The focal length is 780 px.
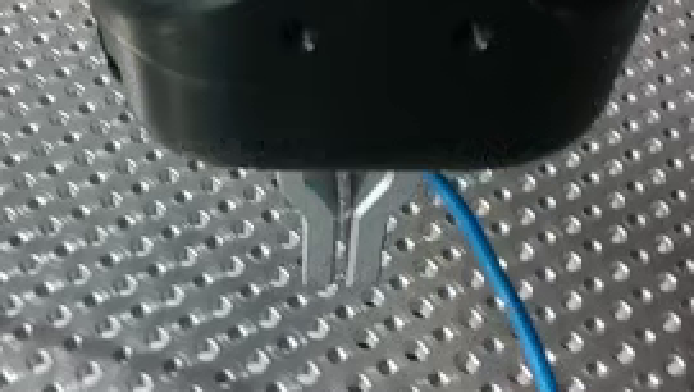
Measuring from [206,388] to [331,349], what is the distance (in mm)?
51

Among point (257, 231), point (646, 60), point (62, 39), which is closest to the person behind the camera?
point (257, 231)

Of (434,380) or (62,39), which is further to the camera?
(62,39)

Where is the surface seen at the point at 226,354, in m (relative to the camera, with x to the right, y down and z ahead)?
(-0.047, 0.062, 0.298)

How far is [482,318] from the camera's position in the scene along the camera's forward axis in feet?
1.06

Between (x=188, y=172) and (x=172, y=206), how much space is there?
0.02 metres

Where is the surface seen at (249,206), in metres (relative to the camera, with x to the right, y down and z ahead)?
(-0.043, 0.005, 0.345)

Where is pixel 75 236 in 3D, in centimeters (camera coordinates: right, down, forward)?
(-11.6, 1.7, 32.3)

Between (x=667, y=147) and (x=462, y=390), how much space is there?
0.571ft

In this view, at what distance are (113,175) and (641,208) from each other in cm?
24.0

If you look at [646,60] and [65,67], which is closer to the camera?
[65,67]

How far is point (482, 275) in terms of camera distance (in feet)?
1.10

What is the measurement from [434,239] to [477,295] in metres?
0.03

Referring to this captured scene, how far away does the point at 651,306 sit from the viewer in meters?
0.34

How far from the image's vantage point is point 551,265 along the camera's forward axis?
1.123 feet

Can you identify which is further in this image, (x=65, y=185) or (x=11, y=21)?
(x=11, y=21)

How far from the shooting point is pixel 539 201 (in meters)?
0.37

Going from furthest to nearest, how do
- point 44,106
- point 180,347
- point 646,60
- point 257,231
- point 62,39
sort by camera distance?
point 646,60, point 62,39, point 44,106, point 257,231, point 180,347

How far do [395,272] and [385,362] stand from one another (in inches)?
1.64

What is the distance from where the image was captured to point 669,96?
0.42 metres

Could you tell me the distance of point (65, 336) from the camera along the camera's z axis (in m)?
0.29

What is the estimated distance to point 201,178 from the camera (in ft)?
1.15

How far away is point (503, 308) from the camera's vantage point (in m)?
0.33
